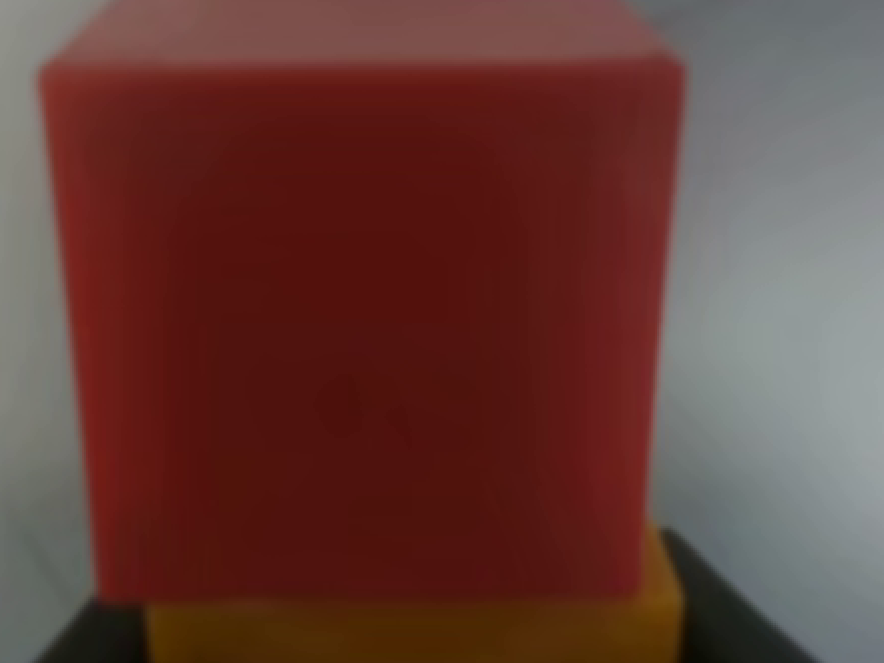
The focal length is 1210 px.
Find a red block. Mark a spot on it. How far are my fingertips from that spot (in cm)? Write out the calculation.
Where the fingertips would meet: at (390, 610), depth ~ 12.0 cm
Red block: at (368, 195), depth ~ 7.7 cm
Forward = object depth - fingertip depth = 7.7 - 12.0 = -4.3 cm
Right of the fingertips ~ -0.3 cm
Down from the fingertips ~ -3.7 cm
Distance = sqrt(forward**2 + right**2 + down**2) = sqrt((-4.3)**2 + (-0.3)**2 + (-3.7)**2) = 5.7 cm
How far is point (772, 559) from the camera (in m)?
0.139
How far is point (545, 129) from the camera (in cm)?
7.5
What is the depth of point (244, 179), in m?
0.076
